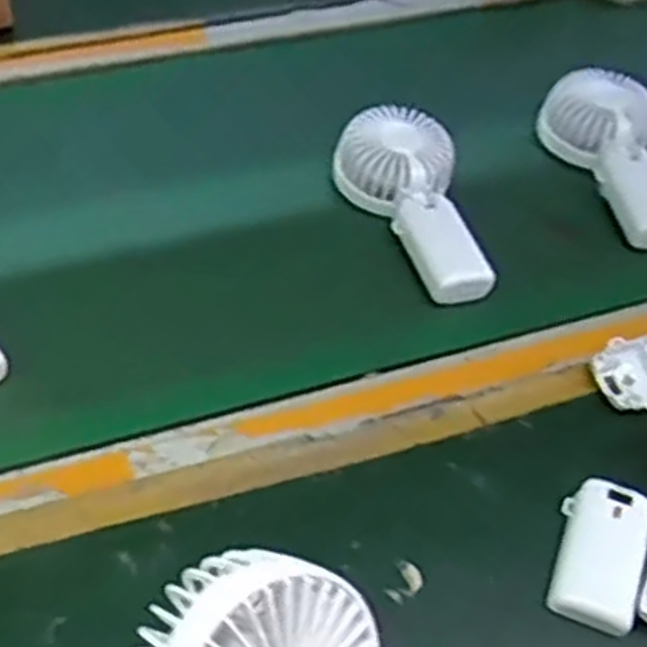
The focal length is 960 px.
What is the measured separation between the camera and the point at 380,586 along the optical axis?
1.726ft

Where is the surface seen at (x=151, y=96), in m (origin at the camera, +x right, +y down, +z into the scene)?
(-0.157, -0.203, 0.885)

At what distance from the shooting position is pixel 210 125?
35.66 inches

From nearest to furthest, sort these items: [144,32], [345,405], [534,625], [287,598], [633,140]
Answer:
[287,598], [534,625], [345,405], [633,140], [144,32]

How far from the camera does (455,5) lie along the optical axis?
1.08m

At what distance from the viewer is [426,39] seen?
1.05m

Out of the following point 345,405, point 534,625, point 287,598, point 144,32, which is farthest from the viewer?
point 144,32

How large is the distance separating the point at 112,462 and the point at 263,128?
18.00 inches

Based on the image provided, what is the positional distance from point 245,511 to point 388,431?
114 mm

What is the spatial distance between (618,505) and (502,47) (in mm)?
652

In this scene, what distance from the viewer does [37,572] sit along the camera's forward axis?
49.1 cm

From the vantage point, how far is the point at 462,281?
0.69 meters

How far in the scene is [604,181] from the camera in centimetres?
81.3

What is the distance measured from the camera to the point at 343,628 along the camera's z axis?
1.076 feet

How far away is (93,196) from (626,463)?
0.50m

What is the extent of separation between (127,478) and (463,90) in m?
0.68

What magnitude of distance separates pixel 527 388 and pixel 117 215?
415mm

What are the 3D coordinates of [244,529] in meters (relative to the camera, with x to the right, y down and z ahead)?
(-0.044, 0.115, 0.525)

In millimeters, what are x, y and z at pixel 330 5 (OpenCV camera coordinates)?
(4, -321, 1033)

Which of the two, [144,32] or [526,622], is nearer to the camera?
[526,622]

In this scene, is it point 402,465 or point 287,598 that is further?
point 402,465

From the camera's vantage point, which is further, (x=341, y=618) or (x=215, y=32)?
(x=215, y=32)

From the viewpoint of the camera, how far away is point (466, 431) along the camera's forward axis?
24.19 inches
